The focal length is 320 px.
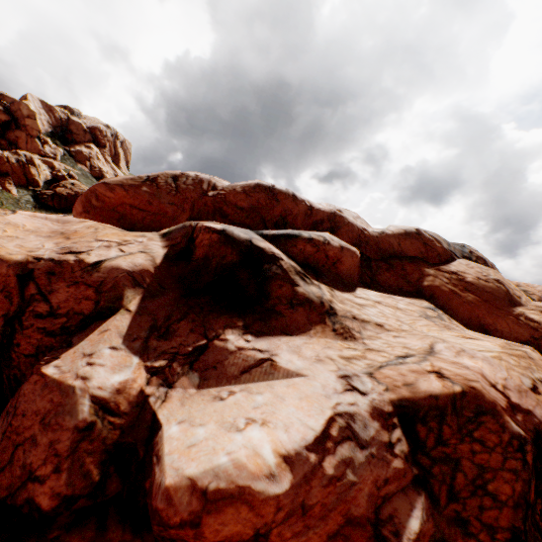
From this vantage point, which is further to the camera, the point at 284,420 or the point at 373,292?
the point at 373,292

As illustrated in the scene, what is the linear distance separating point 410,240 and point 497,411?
17458mm

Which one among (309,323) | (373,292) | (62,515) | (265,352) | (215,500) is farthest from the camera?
(373,292)

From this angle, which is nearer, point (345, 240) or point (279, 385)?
point (279, 385)

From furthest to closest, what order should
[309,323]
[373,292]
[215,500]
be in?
1. [373,292]
2. [309,323]
3. [215,500]

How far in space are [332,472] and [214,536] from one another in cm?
305

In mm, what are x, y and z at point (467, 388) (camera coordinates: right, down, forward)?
(6170, 3698, 10175)

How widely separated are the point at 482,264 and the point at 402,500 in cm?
2459

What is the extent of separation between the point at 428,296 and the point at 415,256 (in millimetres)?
4186

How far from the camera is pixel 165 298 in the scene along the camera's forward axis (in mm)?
14832

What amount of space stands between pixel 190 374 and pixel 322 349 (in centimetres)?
535

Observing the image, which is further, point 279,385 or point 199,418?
point 279,385

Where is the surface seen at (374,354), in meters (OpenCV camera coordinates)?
(4.09, 3.32, 12.68)

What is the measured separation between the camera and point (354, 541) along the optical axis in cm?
757

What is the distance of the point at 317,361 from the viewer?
1214 cm

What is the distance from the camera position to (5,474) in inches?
350

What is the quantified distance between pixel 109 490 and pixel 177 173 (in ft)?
70.1

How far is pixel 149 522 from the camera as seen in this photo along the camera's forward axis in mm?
8469

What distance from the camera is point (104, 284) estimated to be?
1341 centimetres

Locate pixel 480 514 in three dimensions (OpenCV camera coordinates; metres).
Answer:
(5.42, 6.33, 8.34)

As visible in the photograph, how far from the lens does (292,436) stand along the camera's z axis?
329 inches

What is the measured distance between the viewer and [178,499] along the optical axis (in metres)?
7.03

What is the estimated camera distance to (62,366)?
10.4m
